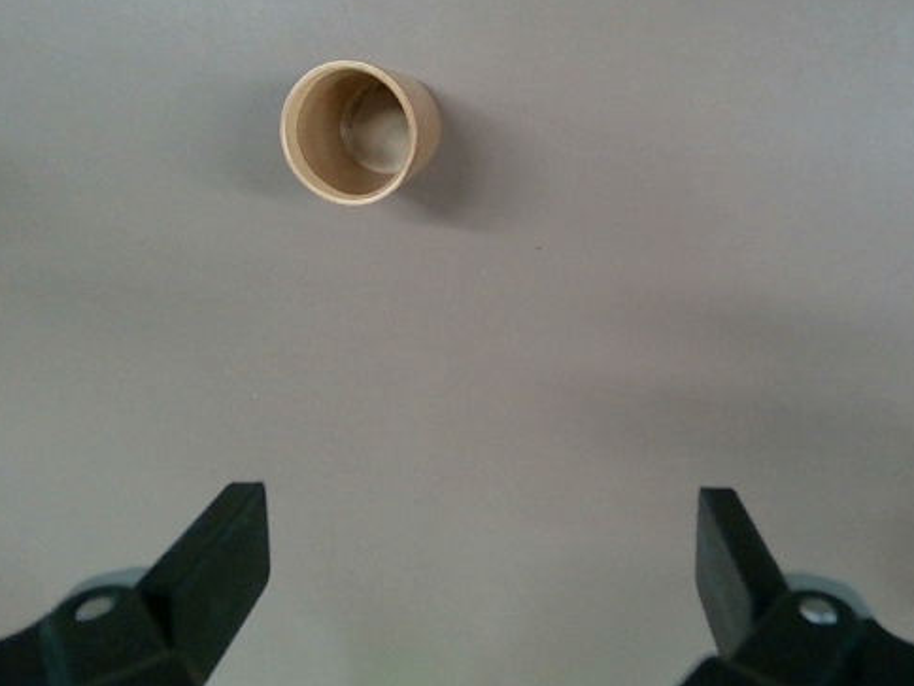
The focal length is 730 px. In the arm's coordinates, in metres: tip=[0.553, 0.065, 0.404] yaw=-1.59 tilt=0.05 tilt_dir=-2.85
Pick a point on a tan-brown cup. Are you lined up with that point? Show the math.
Tan-brown cup: at (359, 131)
Spot straight below the gripper: (512, 230)
Error right in the picture ~ -0.112 m
Error up in the picture ~ 0.078 m
Picture right, in the arm's axes = (cos(yaw), sin(yaw)) = (cos(-1.59), sin(-1.59)) = (-0.019, -1.000)
Picture up, in the arm's axes = (-sin(yaw), cos(yaw)) = (1.000, -0.019)
Move = error right * picture right + error up * picture up = -0.112 * (-0.019, -1.000) + 0.078 * (1.000, -0.019) = (0.080, 0.111) m
New position = tip + move = (0.553, 0.065) + (0.080, 0.111) = (0.633, 0.176) m
Length of the move = sqrt(0.080**2 + 0.111**2) = 0.137 m
Lined up (within 0.02 m)? 0.137 >= 0.02, so no
